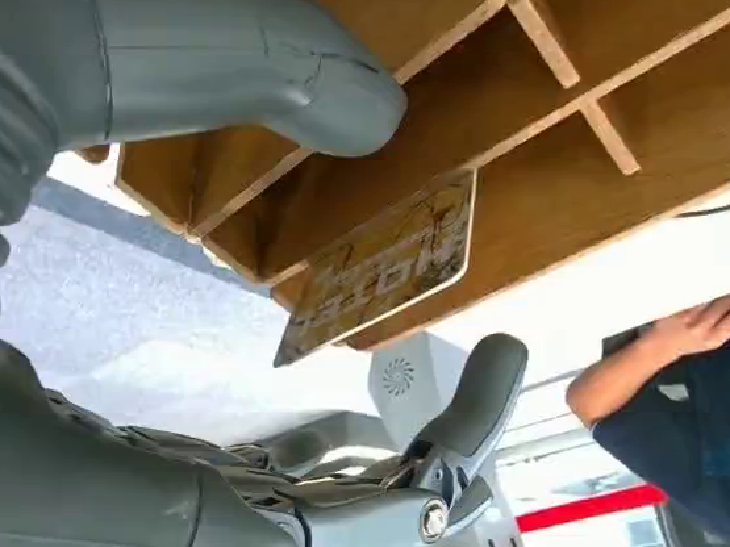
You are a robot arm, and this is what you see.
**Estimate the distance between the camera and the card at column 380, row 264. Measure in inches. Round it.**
Roughly 6 in

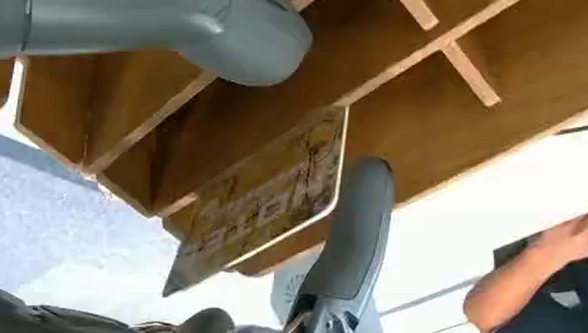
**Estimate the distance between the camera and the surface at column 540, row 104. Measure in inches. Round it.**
Roughly 5 in

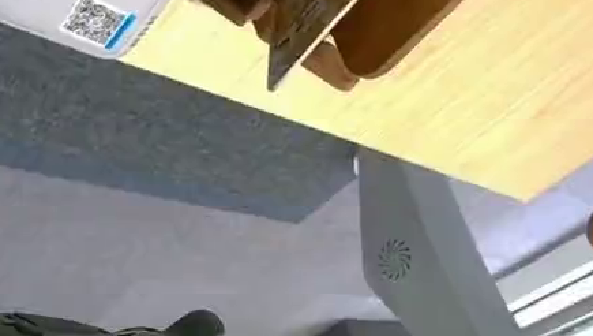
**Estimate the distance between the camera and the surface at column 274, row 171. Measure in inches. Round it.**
Roughly 73 in

